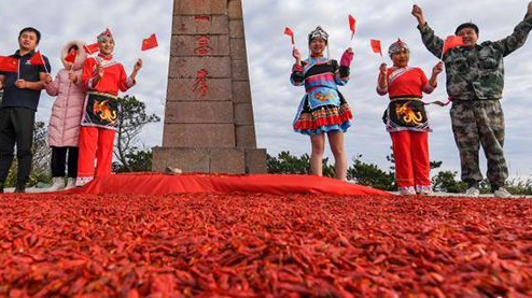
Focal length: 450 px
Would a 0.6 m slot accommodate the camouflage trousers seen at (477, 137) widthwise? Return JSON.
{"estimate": true}
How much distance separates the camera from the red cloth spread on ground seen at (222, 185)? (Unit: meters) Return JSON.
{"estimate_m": 4.42}
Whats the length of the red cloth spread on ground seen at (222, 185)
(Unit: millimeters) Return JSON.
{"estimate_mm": 3047}
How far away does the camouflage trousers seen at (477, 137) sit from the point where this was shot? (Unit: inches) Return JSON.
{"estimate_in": 180}
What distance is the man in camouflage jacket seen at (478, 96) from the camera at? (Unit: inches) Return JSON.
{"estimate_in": 179}
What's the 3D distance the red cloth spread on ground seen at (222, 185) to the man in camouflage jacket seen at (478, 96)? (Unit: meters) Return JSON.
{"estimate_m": 2.71}
